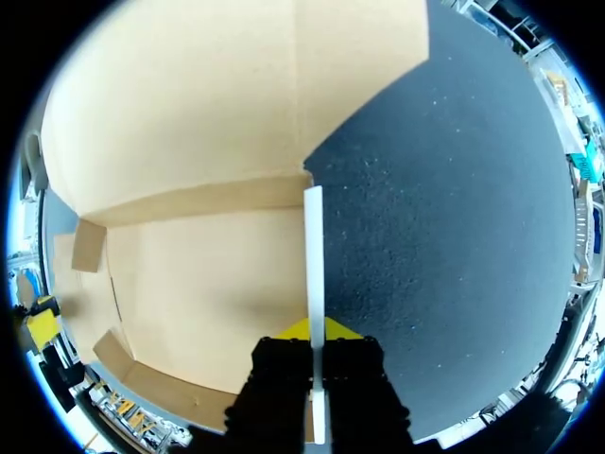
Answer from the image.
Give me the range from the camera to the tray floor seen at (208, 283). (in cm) About 10.4 cm.
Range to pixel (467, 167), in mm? About 103 mm.
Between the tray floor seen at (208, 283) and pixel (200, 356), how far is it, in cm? About 6.3 cm.
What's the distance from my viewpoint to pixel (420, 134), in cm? About 10.2 cm.
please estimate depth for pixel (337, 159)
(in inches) About 4.1 in.
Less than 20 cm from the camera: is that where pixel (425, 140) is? Yes.
